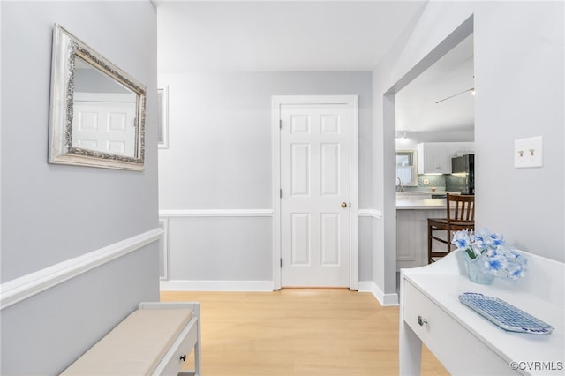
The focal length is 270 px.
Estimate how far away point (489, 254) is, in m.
1.036
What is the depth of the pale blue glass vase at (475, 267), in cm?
110.9
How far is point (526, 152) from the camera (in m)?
1.083
